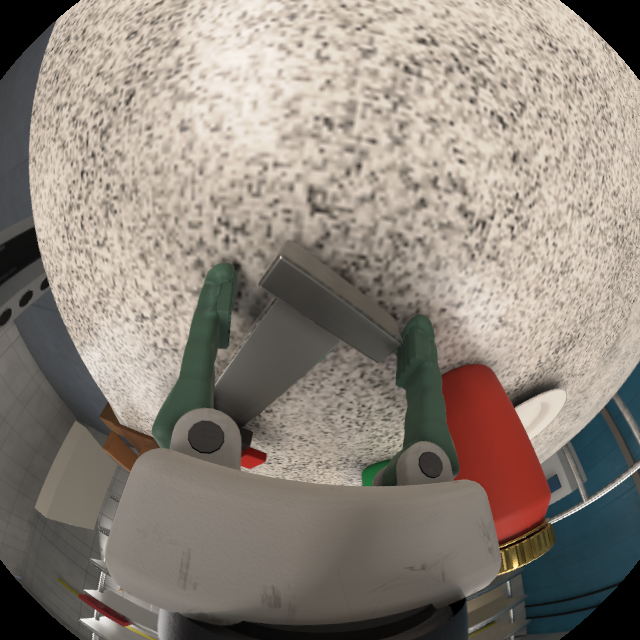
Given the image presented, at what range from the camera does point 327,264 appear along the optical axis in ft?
0.40

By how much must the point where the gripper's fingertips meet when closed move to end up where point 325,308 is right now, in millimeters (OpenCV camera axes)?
(0, 1, -37)

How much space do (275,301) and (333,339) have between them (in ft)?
0.13

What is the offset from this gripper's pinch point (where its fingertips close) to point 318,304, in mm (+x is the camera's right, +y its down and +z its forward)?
(-2, 0, -38)

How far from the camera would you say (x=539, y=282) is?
11.8 centimetres

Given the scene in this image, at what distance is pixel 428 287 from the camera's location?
12.6 centimetres

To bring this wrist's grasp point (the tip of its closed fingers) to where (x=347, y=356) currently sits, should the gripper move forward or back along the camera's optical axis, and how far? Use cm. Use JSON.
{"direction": "forward", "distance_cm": 2.1}

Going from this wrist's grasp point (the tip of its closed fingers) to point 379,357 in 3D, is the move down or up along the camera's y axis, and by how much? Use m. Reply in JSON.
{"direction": "down", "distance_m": 0.024}

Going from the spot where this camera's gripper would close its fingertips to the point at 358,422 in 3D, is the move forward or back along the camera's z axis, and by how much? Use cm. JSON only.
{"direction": "forward", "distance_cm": 6.8}

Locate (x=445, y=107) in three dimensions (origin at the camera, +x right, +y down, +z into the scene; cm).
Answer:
(5.9, -10.0, 7.0)

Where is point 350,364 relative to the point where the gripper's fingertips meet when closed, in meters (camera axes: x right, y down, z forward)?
(0.019, 0.036, 0.025)

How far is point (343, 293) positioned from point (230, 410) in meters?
0.14

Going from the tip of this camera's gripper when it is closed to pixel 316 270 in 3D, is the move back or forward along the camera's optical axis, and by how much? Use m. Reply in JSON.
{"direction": "back", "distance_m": 0.039}

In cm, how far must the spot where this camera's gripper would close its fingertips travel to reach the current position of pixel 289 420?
12.2

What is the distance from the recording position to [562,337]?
0.14m

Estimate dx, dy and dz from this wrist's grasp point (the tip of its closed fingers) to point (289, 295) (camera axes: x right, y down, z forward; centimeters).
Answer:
(-1.4, -0.4, -4.0)

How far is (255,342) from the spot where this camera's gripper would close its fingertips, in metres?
0.04

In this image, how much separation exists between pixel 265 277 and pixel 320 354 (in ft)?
0.21

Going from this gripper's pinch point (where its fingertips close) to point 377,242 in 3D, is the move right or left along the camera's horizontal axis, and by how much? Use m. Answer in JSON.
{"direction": "right", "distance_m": 0.027}

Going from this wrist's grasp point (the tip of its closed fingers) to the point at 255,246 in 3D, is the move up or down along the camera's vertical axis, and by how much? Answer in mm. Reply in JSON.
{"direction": "up", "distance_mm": 31}
